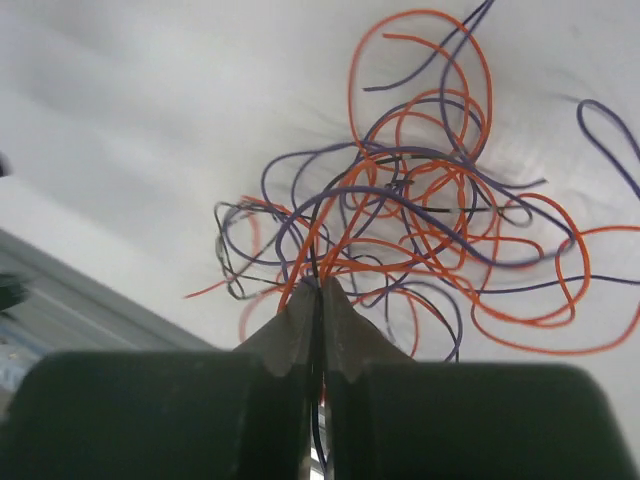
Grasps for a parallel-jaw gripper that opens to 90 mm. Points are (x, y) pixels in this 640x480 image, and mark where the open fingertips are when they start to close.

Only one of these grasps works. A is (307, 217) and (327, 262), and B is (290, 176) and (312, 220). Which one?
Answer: A

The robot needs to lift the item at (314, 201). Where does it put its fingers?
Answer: [[288, 247], [342, 211]]

